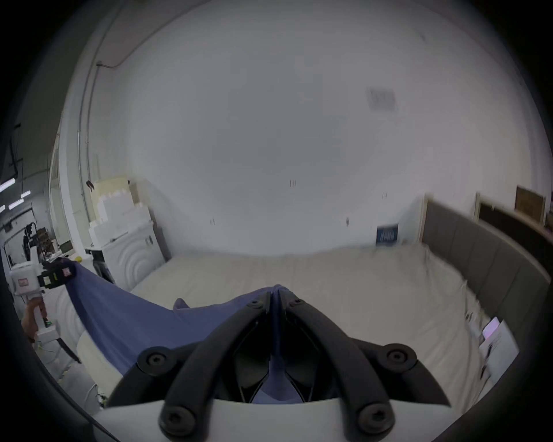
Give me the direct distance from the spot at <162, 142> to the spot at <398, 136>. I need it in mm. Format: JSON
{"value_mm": 1807}
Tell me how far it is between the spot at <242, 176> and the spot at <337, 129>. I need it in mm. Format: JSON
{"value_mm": 692}
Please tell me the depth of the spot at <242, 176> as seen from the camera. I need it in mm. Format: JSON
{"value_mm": 1064}
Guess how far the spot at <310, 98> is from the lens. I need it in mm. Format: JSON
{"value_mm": 831}
